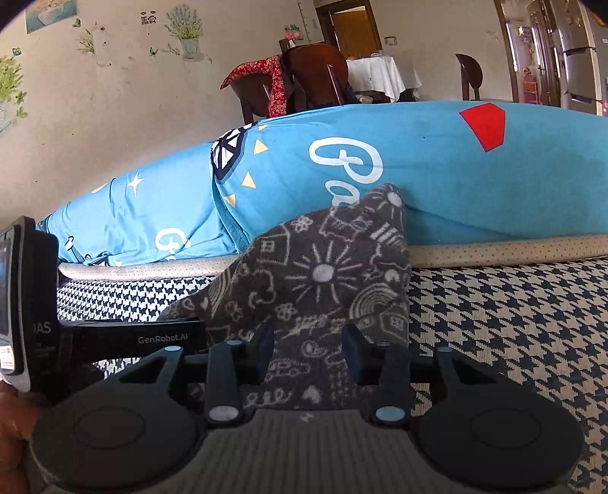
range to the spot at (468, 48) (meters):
2.308
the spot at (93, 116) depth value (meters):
0.932
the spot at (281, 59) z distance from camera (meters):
1.151
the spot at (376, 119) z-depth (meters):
0.282
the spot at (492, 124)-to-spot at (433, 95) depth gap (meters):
2.698
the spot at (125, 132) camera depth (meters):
1.101
